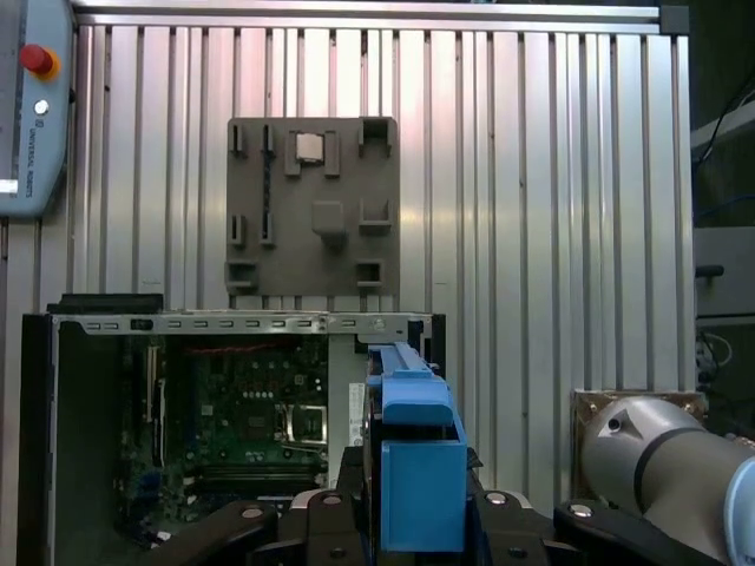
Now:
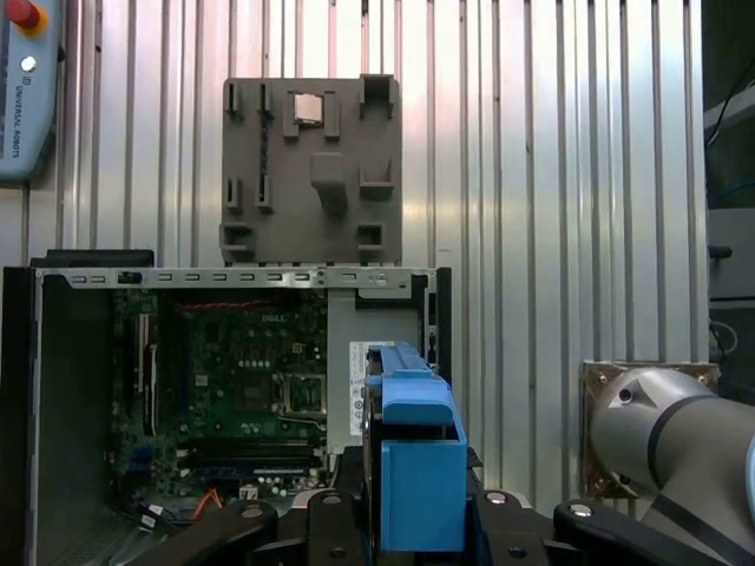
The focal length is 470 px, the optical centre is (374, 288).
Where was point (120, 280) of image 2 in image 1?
[133, 326]
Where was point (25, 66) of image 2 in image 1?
[38, 109]
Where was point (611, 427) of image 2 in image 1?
[600, 456]
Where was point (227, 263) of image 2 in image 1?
[231, 296]
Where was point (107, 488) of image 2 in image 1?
[117, 515]
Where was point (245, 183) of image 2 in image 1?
[249, 220]
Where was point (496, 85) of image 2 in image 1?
[490, 123]
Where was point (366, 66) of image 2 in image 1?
[365, 104]
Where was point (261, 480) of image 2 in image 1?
hidden
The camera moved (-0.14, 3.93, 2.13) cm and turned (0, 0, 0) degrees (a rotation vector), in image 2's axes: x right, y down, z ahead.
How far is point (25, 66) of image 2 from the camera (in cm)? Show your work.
In image 1: (38, 109)
Lens distortion: small
With the camera's turn undone = (38, 109) rotated by (0, 0, 0) degrees = (38, 109)
Parallax in y = 109 - 66 = 43 px
Pixels from centre = 109 - 288 = -179 px
Depth = (focal length × move down - pixels from centre × move ahead) / parallax = (470 × 3.93 - (-179) × 2.13) / 43 = (1847.1 - (-381.27)) / 43 = 2228.37 / 43 = 51.8 cm
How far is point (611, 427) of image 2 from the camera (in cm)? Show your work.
In image 1: (600, 456)
Lens distortion: small
With the camera's turn undone = (600, 456) rotated by (0, 0, 0) degrees = (600, 456)
Parallax in y = 456 - 427 = 29 px
Pixels from centre = 456 - 288 = 168 px
Depth = (focal length × move down - pixels from centre × move ahead) / parallax = (470 × 3.93 - 168 × 2.13) / 29 = (1847.1 - 357.84) / 29 = 1489.26 / 29 = 51.4 cm
